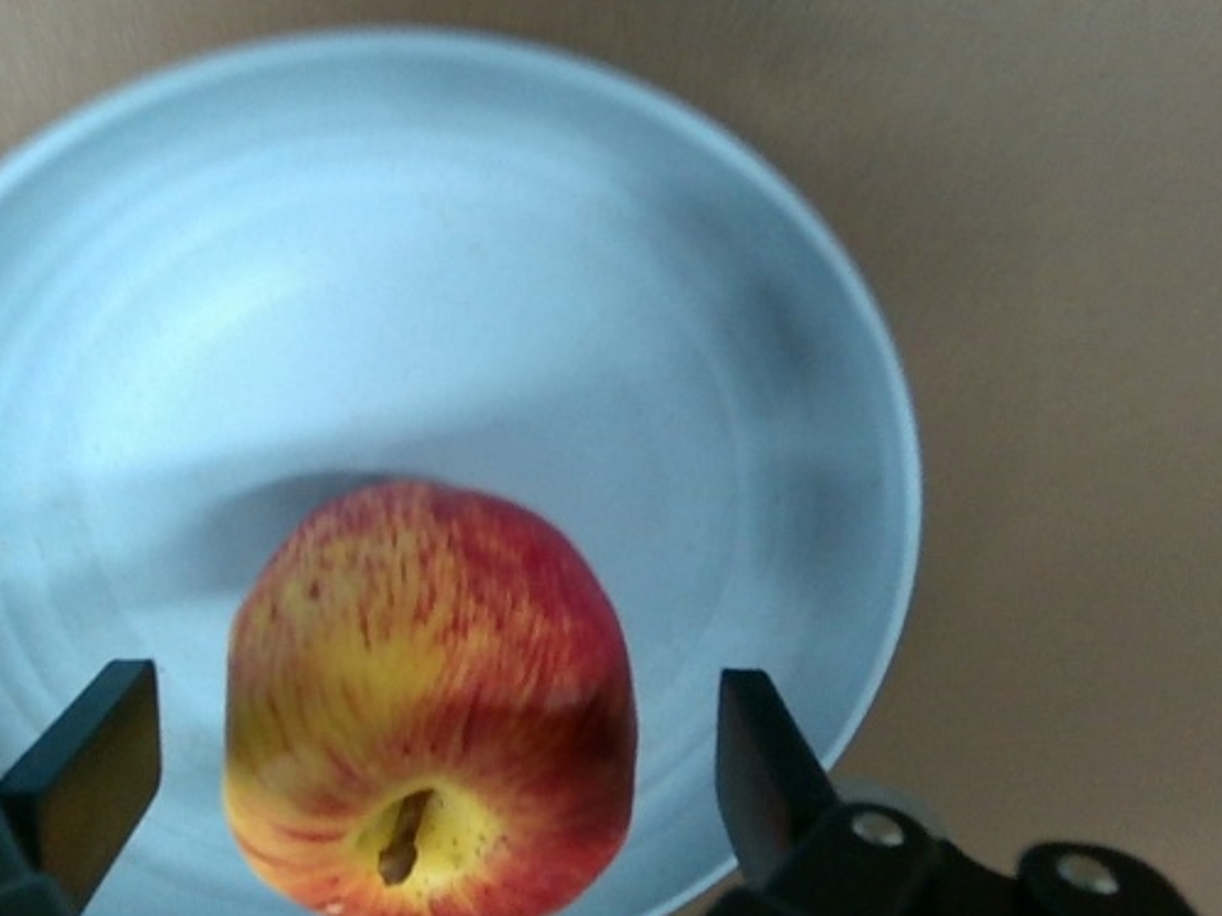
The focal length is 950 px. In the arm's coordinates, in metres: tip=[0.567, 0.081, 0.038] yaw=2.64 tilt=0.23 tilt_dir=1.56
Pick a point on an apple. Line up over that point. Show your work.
Apple: pixel (434, 733)
Spot straight below the gripper: (440, 723)
Error right in the picture ≈ -0.001 m
Error up in the picture ≈ 0.017 m
Picture right, in the arm's axes = (cos(yaw), sin(yaw)) = (cos(2.64), sin(2.64)) = (-0.877, 0.481)
Picture up, in the arm's axes = (-sin(yaw), cos(yaw)) = (-0.481, -0.877)
Move = error right · picture right + error up · picture up = -0.001 · (-0.877, 0.481) + 0.017 · (-0.481, -0.877) = (-0.007, -0.015) m
Target = tip + move = (0.567, 0.081) + (-0.007, -0.015) = (0.560, 0.066) m
Distance to move = √((-0.007)² + (-0.015)²) = 0.017 m
Lined up to begin with (within 0.02 m)? 0.017 < 0.02, so yes
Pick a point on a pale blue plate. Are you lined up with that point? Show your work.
Pale blue plate: pixel (304, 268)
Spot straight below the gripper: (440, 723)
Error right in the picture ≈ -0.019 m
Error up in the picture ≈ 0.075 m
Picture right, in the arm's axes = (cos(yaw), sin(yaw)) = (cos(2.64), sin(2.64)) = (-0.877, 0.481)
Picture up, in the arm's axes = (-sin(yaw), cos(yaw)) = (-0.481, -0.877)
Move = error right · picture right + error up · picture up = -0.019 · (-0.877, 0.481) + 0.075 · (-0.481, -0.877) = (-0.019, -0.075) m
Target = tip + move = (0.567, 0.081) + (-0.019, -0.075) = (0.548, 0.006) m
Distance to move = √((-0.019)² + (-0.075)²) = 0.077 m
Lined up (within 0.02 m)? 0.077 ≥ 0.02, so no
